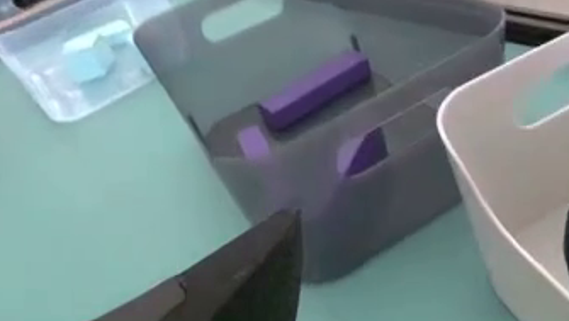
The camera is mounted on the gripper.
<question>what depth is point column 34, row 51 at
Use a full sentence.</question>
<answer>Point column 34, row 51 lies at roughly 0.427 meters from the camera.</answer>
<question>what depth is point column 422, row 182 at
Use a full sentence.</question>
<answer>Point column 422, row 182 lies at roughly 0.229 meters from the camera.</answer>
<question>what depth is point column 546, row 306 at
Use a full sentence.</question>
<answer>Point column 546, row 306 lies at roughly 0.154 meters from the camera.</answer>
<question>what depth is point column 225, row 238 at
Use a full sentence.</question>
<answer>Point column 225, row 238 lies at roughly 0.292 meters from the camera.</answer>
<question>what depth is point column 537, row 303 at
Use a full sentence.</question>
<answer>Point column 537, row 303 lies at roughly 0.159 meters from the camera.</answer>
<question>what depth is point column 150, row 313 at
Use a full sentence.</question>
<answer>Point column 150, row 313 lies at roughly 0.068 meters from the camera.</answer>
